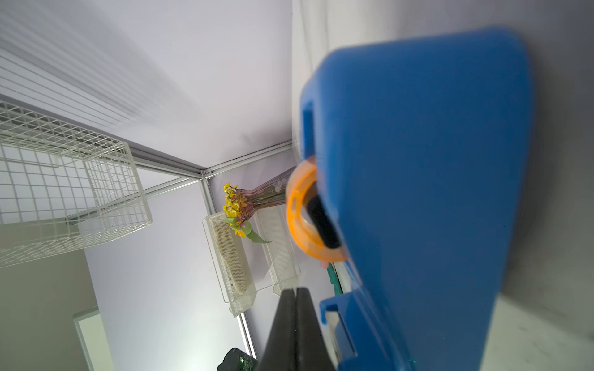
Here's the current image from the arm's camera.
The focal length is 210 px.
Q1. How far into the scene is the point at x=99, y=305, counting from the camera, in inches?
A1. around 33.5 in

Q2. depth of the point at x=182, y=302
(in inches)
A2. around 33.3 in

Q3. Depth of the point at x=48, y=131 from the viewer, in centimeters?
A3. around 30.2 cm

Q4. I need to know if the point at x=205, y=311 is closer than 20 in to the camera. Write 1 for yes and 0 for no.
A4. 0

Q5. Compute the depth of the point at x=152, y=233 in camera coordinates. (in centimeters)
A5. around 86.6 cm

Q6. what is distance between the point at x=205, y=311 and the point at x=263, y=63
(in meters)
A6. around 0.891 m

